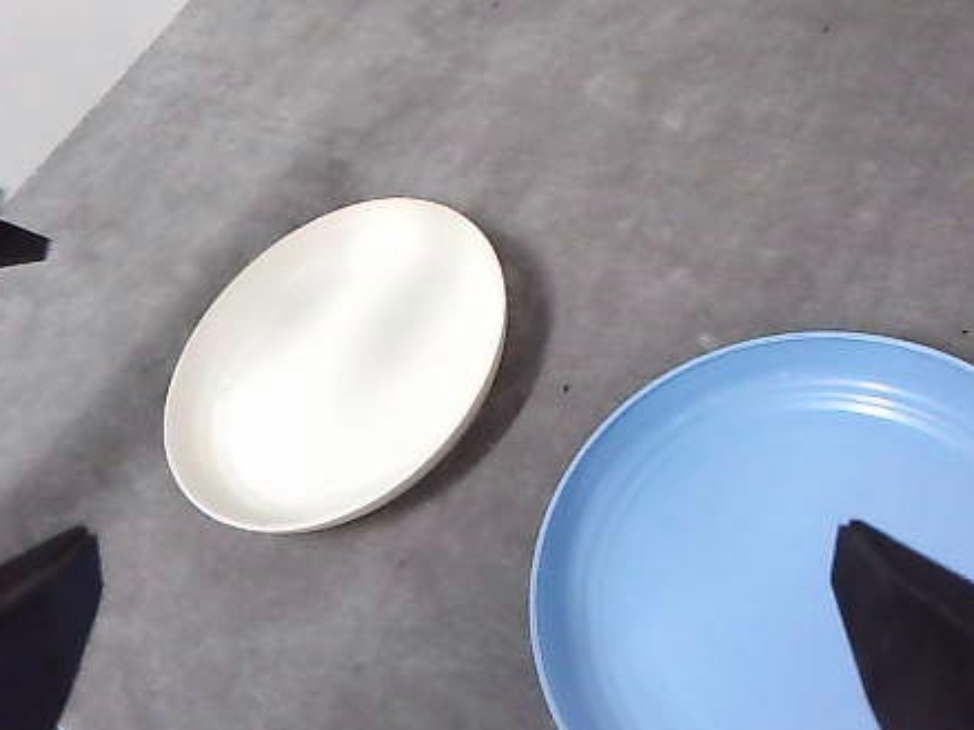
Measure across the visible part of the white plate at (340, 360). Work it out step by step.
Actual span ≈ 19.6 cm
Opposite edges: (198, 508), (478, 227)
Apparent span = √((478 − 198)² + (508 − 227)²) = 397 px
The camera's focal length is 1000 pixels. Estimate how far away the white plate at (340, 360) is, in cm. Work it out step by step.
Distance = focal length × actual span / apparent span = 1000 × 19.6 / 397 = 49.4 cm
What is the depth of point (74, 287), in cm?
68.6
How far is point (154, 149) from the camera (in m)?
0.745
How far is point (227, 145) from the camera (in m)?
0.707
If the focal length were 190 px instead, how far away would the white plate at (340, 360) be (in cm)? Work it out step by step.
Distance = focal length × actual span / apparent span = 190 × 19.6 / 397 = 9.4 cm
